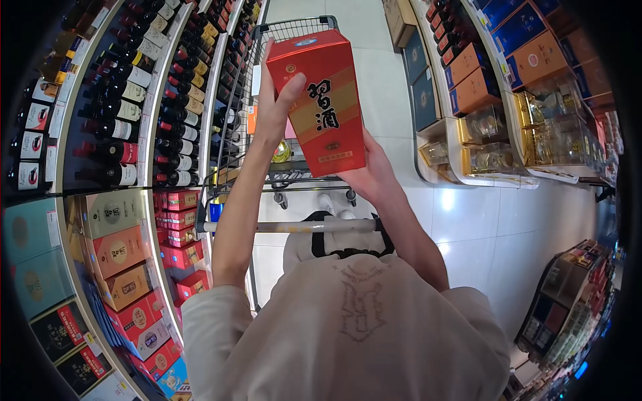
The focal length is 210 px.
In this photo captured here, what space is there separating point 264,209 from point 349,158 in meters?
1.220

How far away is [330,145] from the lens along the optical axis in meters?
0.308

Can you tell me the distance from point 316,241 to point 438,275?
0.965ft

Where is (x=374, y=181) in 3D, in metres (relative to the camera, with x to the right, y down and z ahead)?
(0.091, -0.032, 0.327)

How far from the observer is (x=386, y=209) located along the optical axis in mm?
327

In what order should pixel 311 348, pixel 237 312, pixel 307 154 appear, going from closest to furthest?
pixel 311 348 < pixel 237 312 < pixel 307 154

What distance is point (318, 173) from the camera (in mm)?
354

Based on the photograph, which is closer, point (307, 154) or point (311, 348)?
point (311, 348)

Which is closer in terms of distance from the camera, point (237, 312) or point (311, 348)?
point (311, 348)

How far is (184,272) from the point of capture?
1050mm

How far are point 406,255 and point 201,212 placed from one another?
52.4cm

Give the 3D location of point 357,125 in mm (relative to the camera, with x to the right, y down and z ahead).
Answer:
(56, -108, 278)

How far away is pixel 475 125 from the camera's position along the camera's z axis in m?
0.762

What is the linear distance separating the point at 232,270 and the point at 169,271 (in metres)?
1.159

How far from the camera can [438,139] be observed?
3.746 ft

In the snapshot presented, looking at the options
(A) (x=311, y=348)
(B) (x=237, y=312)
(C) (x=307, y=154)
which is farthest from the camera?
(C) (x=307, y=154)

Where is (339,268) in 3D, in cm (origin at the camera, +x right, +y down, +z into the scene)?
(3.3, 10.6, 31.0)

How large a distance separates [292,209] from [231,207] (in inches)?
43.39

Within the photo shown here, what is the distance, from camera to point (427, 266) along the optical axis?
0.340 metres

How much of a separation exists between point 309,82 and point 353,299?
29.9cm

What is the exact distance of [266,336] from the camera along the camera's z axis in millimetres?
211

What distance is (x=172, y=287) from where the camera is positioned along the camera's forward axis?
1.029 metres
